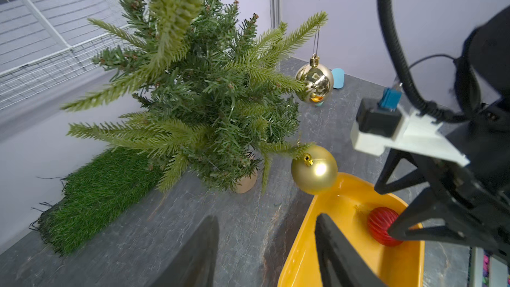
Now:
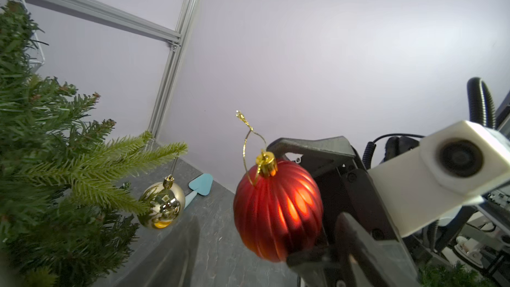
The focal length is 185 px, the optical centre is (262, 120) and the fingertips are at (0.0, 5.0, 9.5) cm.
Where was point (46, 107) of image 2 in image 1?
[215, 15]
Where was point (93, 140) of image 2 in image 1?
[250, 36]
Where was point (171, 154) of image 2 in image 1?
[312, 29]
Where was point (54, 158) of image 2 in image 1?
[233, 57]
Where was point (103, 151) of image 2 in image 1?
[258, 45]
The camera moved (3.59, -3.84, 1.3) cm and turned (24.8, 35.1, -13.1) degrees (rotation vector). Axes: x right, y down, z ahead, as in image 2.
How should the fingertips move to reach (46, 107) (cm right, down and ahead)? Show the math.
Same point in image 1: (215, 15)
Lens distortion: small
With the camera's turn undone = (215, 15) rotated by (-24.8, -35.1, 13.1) degrees = (100, 63)
Shift in x = 100 - 46 = 54 px
Pixels from centre = 100 - 262 = -162 px
Depth = (focal length · move right - pixels from centre · move ahead) / shift = (185 · 3.59 - (-162) · 1.3) / 54 = (664.15 - (-210.6)) / 54 = 874.75 / 54 = 16.2 cm
Right of the camera ≈ -19.1 cm
Down from the camera ≈ -1.1 cm
Offset = (right, down, depth) - fingertips = (-19.1, -1.1, 16.2) - (0.0, 5.0, 9.5) = (-19.1, -6.1, 6.7) cm
Would closing now pinch that exact spot? no
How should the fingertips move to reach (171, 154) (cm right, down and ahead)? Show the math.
Same point in image 1: (312, 29)
Lens distortion: small, but non-square pixels can throw off triangulation
Depth ≈ 22.7 cm
Right of the camera ≈ -11.2 cm
Down from the camera ≈ 3.9 cm
Offset = (right, down, depth) - fingertips = (-11.2, 3.9, 22.7) - (0.0, 5.0, 9.5) = (-11.2, -1.1, 13.2) cm
Would closing now pinch that exact spot? no
